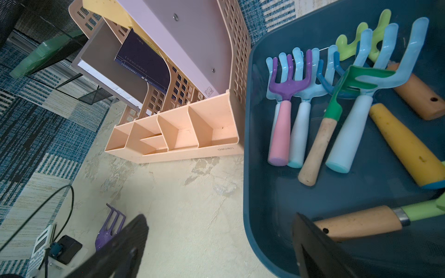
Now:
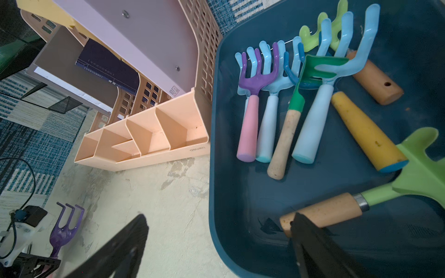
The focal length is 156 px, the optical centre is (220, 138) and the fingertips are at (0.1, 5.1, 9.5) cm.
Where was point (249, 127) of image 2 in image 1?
[282, 131]
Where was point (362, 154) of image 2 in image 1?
[401, 168]
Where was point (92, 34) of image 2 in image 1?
[145, 35]
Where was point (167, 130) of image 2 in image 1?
[197, 129]
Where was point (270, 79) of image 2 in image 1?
[303, 86]
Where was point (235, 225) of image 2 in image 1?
[265, 226]
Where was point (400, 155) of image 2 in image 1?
out of view
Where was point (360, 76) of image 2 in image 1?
[401, 89]
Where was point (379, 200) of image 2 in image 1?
[421, 216]
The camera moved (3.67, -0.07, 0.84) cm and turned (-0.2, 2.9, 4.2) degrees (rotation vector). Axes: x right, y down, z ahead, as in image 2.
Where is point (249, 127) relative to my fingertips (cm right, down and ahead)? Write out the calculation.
Same point in image 1: (282, 131)
Lens distortion: small
With the camera's turn undone = (282, 131) rotated by (0.2, -2.9, -4.2) degrees = (272, 126)
Shift in x = 272 − 249 = 23 px
Pixels from centre = 272 − 220 = 52 px
Depth = (focal length × move right − pixels from centre × move ahead) ÷ shift = (156 × 3.67 − 52 × 0.84) ÷ 23 = (572.52 − 43.68) ÷ 23 = 528.84 ÷ 23 = 23.0 cm
Right of the camera ≈ 4.4 cm
Down from the camera ≈ -1.5 cm
From the fingertips = (right, down, depth) − fingertips = (4.4, -1.5, 23.0) − (0.1, 5.1, 9.5) = (4.3, -6.6, 13.5) cm
Between the fingers? no
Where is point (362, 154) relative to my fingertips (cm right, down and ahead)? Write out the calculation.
Same point in image 1: (401, 168)
Lens distortion: small
With the camera's turn undone = (401, 168) rotated by (0.2, -2.9, -4.2) degrees = (385, 153)
Shift in x = 385 − 362 = 23 px
Pixels from centre = 385 − 220 = 165 px
Depth = (focal length × move right − pixels from centre × move ahead) ÷ shift = (156 × 3.67 − 165 × 0.84) ÷ 23 = (572.52 − 138.6) ÷ 23 = 433.92 ÷ 23 = 18.9 cm
Right of the camera = (x − centre x) × depth ÷ focal length = (362 − 220) × 18.9 ÷ 156 = 17.2 cm
Down from the camera = (y − centre y) × depth ÷ focal length = (154 − 138) × 18.9 ÷ 156 = 1.9 cm
From the fingertips = (right, down, depth) − fingertips = (17.2, 1.9, 18.9) − (0.1, 5.1, 9.5) = (17.1, -3.2, 9.4) cm
Between the fingers? no
